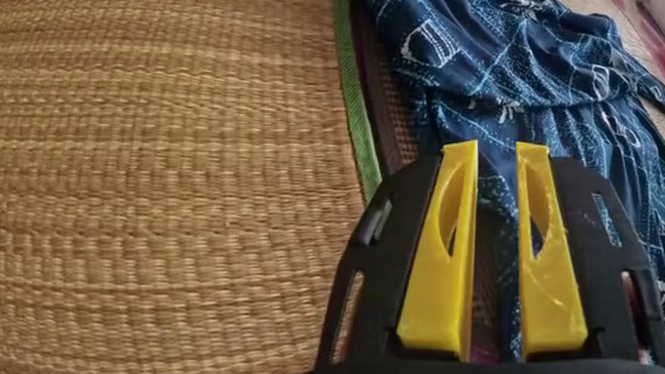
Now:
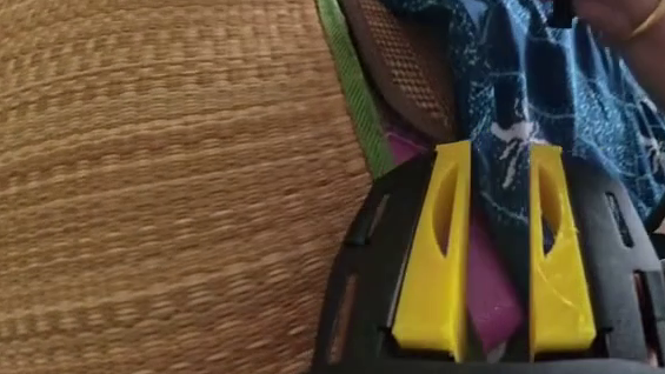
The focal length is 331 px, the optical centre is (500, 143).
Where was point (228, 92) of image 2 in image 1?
[282, 317]
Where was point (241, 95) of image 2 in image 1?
[296, 321]
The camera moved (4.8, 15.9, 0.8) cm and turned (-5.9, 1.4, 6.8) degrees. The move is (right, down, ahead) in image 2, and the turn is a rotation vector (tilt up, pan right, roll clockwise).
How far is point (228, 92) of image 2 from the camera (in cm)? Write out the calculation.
Match in image 1: (282, 317)
Lens distortion: too large to triangulate
Depth by eye ≈ 18.8 cm
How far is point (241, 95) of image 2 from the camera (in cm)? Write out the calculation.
Match in image 1: (296, 321)
Lens distortion: too large to triangulate
Depth by eye ≈ 19.3 cm
